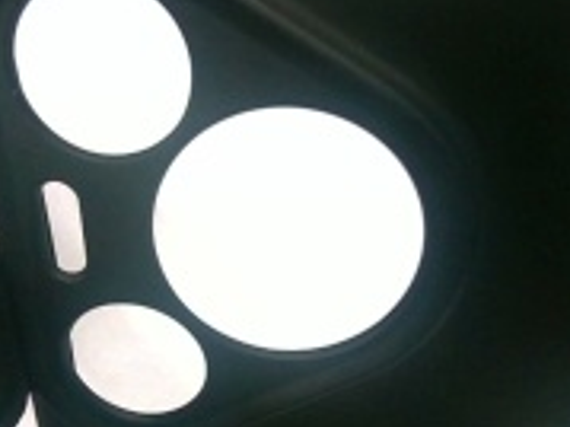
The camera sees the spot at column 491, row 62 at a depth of 72 millimetres.
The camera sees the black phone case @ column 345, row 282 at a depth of 93 millimetres.
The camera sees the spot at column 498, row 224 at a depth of 78 millimetres.
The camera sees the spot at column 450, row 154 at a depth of 75 millimetres.
